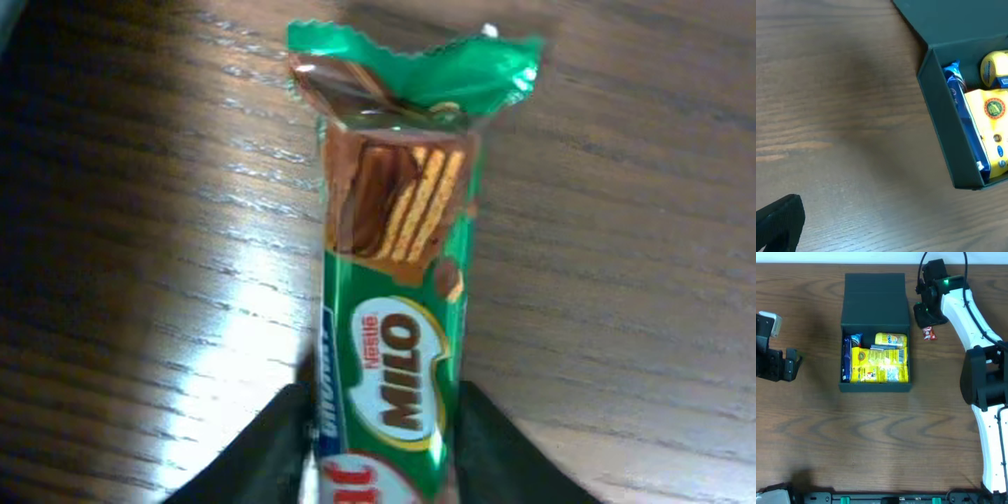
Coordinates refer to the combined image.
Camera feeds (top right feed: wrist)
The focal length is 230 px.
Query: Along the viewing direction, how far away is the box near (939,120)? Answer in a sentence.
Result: The z-distance from the camera to the box near (939,120) is 31.5 centimeters.
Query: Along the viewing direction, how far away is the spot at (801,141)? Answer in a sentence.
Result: The z-distance from the camera to the spot at (801,141) is 32.2 centimeters.
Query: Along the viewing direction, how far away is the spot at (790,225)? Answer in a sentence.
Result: The z-distance from the camera to the spot at (790,225) is 9.0 centimeters.
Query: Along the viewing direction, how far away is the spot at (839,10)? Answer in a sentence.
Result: The z-distance from the camera to the spot at (839,10) is 38.0 centimeters.
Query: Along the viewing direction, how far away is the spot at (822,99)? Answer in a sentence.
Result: The z-distance from the camera to the spot at (822,99) is 33.9 centimeters.
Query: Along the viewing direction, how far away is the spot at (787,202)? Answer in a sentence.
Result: The z-distance from the camera to the spot at (787,202) is 8.8 centimeters.
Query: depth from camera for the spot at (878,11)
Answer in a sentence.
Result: The distance between the camera and the spot at (878,11) comes out to 38.5 centimeters.
